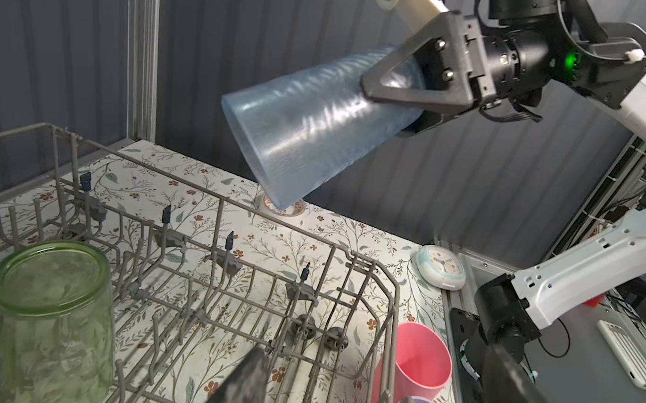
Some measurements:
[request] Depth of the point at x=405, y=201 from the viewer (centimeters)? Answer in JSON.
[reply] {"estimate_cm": 73.7}
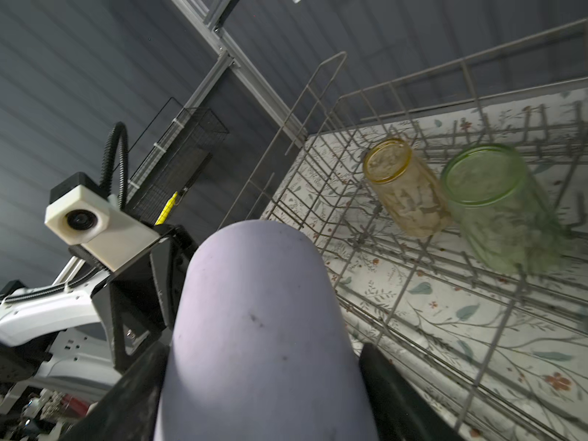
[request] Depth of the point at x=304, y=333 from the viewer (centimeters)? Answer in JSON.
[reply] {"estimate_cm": 7.9}
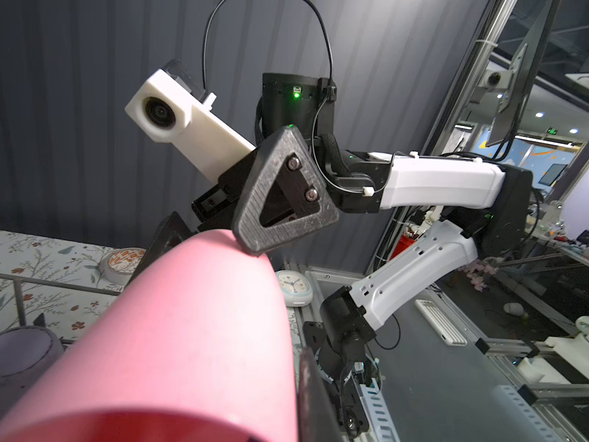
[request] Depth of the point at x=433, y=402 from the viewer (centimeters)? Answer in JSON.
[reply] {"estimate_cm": 47.2}
